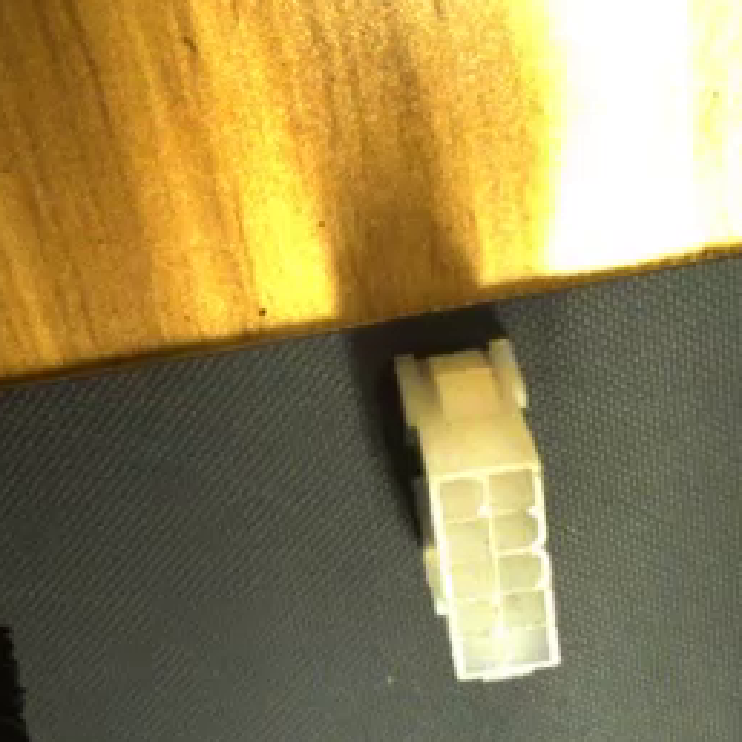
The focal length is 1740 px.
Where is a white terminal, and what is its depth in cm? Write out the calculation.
Location: (461, 401)
Edges: (458, 352), (506, 676)
Size in the image = sqrt((506 - 458)**2 + (676 - 352)**2) = 328 px
Real size ~ 3.5 cm
Distance from the camera = focal length * real size / size in the image = 1740 * 3.5 / 328 = 18.6 cm
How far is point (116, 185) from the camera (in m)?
0.180
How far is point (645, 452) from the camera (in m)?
0.199
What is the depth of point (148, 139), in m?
0.177
